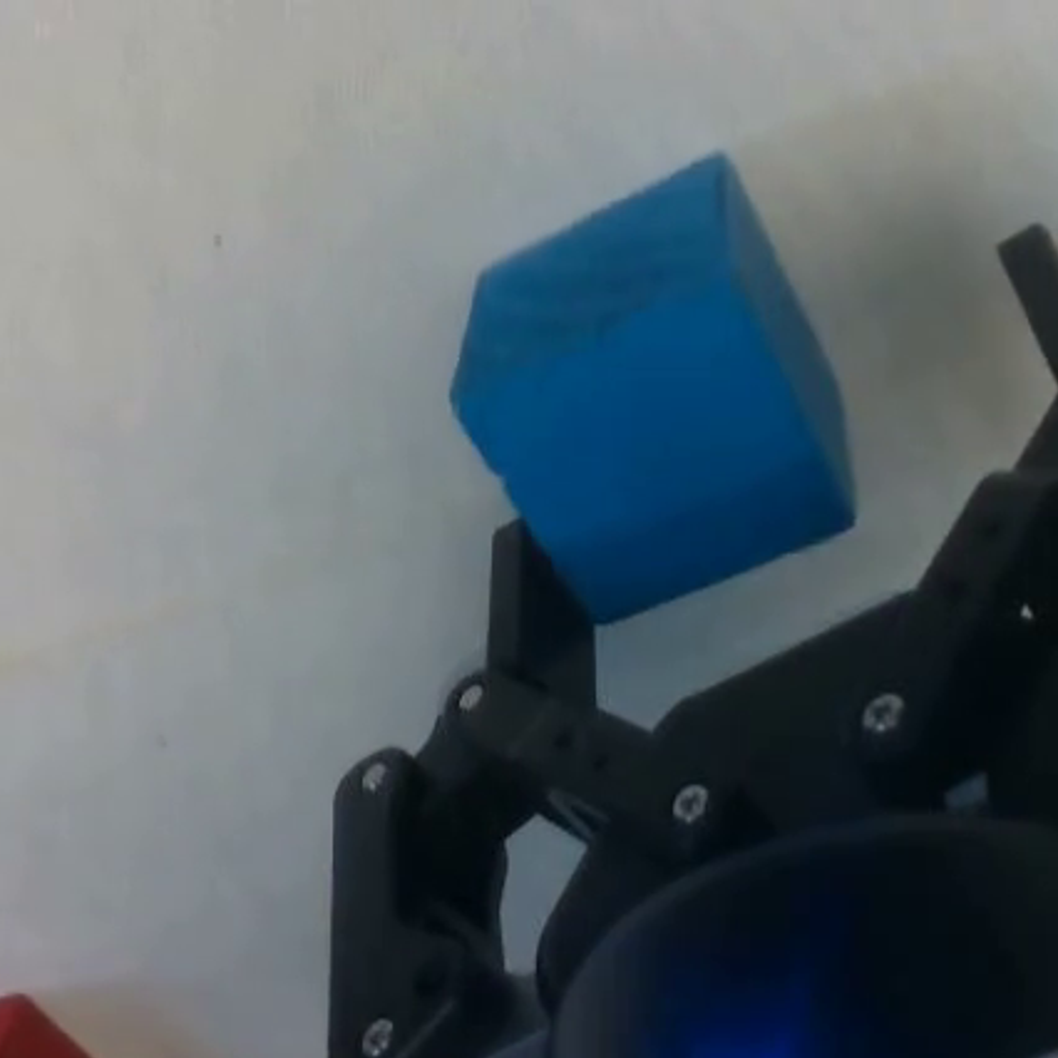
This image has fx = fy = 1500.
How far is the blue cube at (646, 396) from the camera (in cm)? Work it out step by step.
Actual size: about 6.1 cm
Edge pixels: (567, 231), (732, 574)
Size in the image = sqrt((732 - 567)^2 + (574 - 231)^2) = 381 px
Distance from the camera = focal length * actual size / size in the image = 1500 * 6.1 / 381 = 24.0 cm
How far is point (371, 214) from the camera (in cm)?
26.6
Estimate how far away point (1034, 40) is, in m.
0.246
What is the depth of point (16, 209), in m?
0.268
